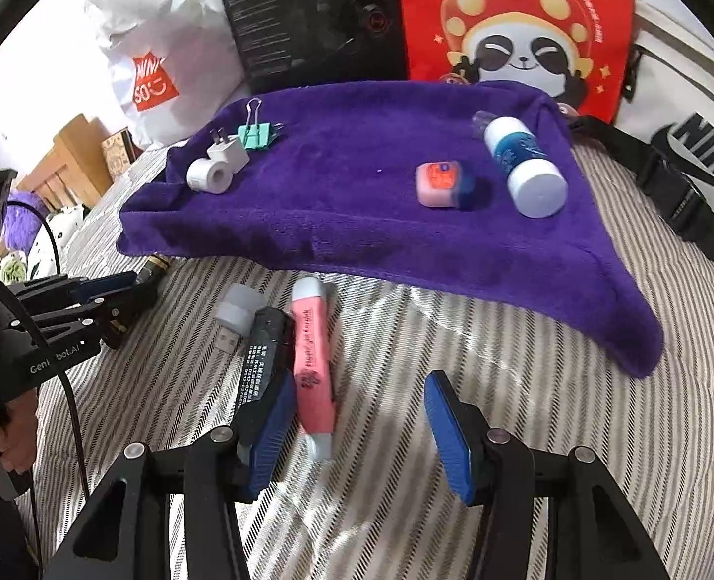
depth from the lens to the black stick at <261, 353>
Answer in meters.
From where the picture was taken, the black stick at <261, 353> is about 0.125 meters away.
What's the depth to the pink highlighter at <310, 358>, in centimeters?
The distance from the camera to the pink highlighter at <310, 358> is 12.6 centimeters.
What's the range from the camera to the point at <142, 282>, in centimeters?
The point at <142, 282> appears at a camera distance of 17.9 centimeters.
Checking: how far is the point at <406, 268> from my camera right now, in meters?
From the viewpoint of this photo, the point at <406, 268> is 0.142 meters away.
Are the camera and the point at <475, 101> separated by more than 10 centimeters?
Yes.
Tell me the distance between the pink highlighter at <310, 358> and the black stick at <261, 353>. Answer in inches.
The distance separating the pink highlighter at <310, 358> and the black stick at <261, 353> is roughly 0.8 inches.
